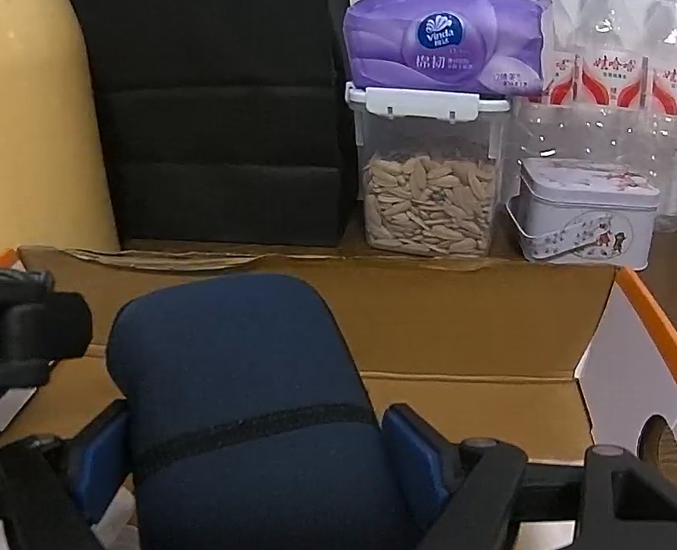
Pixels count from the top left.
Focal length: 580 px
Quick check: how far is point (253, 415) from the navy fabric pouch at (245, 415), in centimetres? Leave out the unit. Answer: 0.2
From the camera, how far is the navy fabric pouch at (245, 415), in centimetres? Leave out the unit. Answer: 12.0
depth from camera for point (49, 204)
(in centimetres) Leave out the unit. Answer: 35.1
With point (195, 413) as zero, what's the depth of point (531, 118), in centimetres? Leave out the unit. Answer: 32.8
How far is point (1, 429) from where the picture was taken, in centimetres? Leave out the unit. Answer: 25.0
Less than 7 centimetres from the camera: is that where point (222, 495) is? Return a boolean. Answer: False
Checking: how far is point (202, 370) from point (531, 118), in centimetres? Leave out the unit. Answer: 40.0
